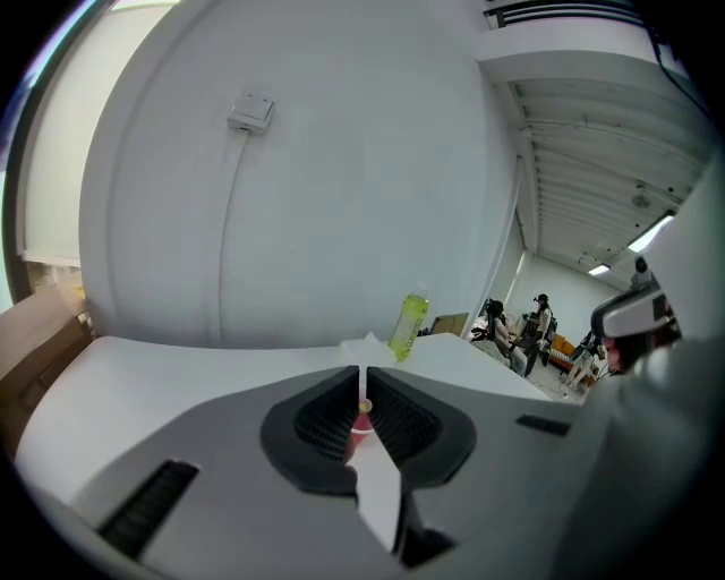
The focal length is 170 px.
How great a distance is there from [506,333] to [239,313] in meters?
3.241

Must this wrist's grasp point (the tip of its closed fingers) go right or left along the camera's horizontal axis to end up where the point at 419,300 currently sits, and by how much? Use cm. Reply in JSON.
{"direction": "right", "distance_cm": 12.5}

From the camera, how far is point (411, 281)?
70.6cm

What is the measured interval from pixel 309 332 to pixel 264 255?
265mm

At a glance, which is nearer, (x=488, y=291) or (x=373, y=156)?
(x=373, y=156)

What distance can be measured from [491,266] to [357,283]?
1.571 meters

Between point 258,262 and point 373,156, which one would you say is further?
point 373,156

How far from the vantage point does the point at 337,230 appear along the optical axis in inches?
17.31

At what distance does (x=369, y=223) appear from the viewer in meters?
0.488

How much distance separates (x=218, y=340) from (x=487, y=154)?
1543mm

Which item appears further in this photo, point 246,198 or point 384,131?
point 384,131

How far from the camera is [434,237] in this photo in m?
0.691

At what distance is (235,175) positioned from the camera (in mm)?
261

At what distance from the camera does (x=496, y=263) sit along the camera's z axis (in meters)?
1.423

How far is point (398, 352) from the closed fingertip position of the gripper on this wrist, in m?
0.333

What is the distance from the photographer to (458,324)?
1289mm

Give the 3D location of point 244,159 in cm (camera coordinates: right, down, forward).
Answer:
(-24.4, -26.7, 25.7)

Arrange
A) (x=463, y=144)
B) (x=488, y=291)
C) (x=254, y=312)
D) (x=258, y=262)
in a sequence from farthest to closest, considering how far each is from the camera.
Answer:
(x=488, y=291) → (x=463, y=144) → (x=254, y=312) → (x=258, y=262)

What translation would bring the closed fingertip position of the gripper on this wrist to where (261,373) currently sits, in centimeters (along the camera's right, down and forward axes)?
(-19.8, 10.3, 16.2)

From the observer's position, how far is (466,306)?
1306 millimetres

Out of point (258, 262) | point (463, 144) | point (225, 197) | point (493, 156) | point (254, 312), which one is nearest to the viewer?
point (225, 197)

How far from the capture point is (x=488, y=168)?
804 mm

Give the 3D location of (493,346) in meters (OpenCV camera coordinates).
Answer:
(1.192, 0.522, 1.302)

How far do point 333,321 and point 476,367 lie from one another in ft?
1.623

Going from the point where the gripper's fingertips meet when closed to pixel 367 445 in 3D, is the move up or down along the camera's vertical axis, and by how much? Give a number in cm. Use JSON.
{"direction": "down", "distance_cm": 18.2}

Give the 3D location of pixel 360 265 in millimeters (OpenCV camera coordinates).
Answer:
(-7, -73, 525)
